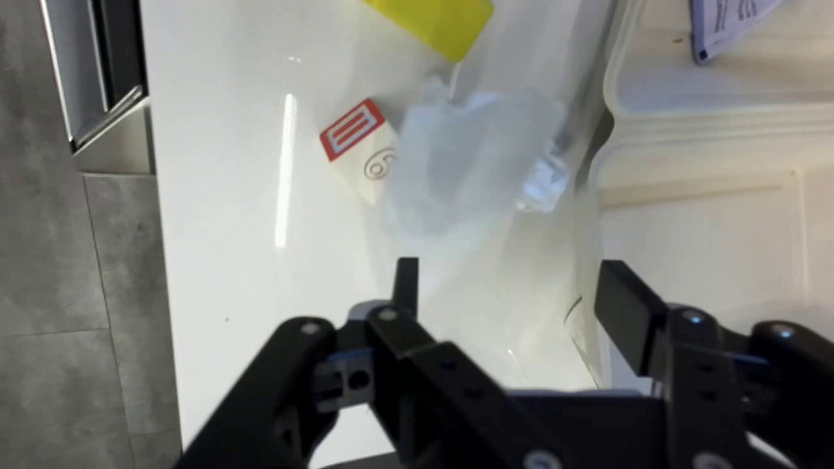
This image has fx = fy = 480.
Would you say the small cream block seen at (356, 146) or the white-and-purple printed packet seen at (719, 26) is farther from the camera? white-and-purple printed packet
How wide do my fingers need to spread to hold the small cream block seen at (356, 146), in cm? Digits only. 3.2
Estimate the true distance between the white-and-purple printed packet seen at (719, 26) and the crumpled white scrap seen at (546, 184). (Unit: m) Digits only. 0.121
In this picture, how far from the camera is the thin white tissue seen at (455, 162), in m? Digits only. 0.247
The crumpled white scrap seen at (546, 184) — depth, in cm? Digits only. 27.8
